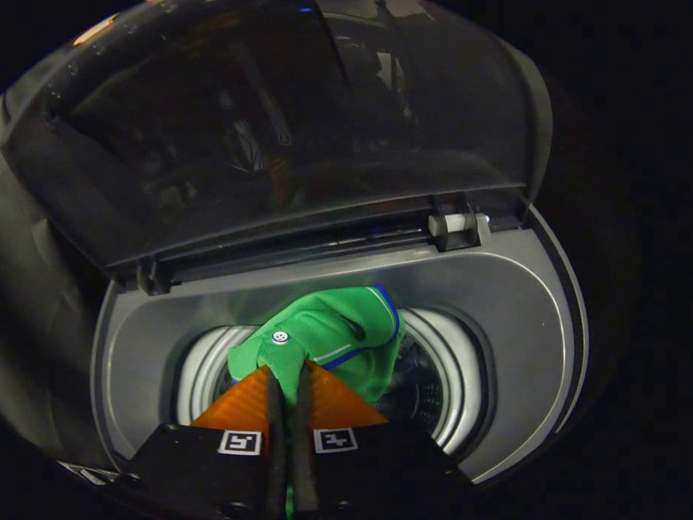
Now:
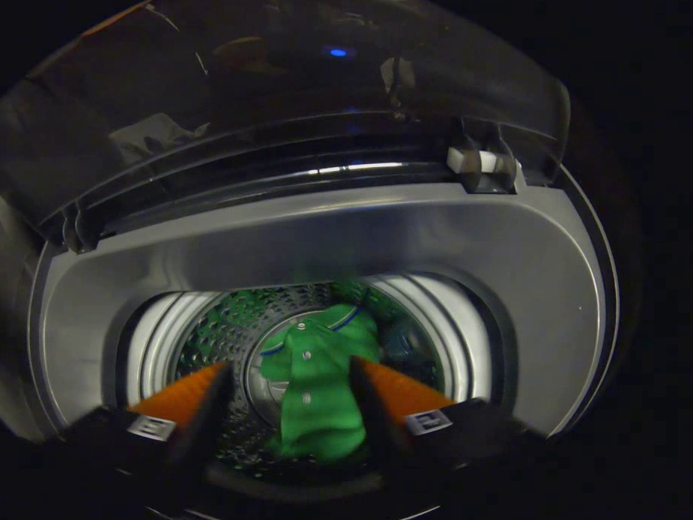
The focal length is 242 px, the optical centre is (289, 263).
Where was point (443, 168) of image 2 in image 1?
[425, 233]
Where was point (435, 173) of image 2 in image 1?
[419, 237]
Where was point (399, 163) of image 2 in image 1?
[394, 232]
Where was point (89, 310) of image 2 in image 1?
[151, 340]
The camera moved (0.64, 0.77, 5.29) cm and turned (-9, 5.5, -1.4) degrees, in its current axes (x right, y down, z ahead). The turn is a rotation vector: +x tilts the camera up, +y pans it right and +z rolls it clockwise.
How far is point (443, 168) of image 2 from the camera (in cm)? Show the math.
In image 1: (425, 233)
Lens distortion: too large to triangulate
Depth ≈ 8.8 cm
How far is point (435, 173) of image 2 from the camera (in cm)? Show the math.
In image 1: (419, 237)
Lens distortion: too large to triangulate
Depth ≈ 8.9 cm
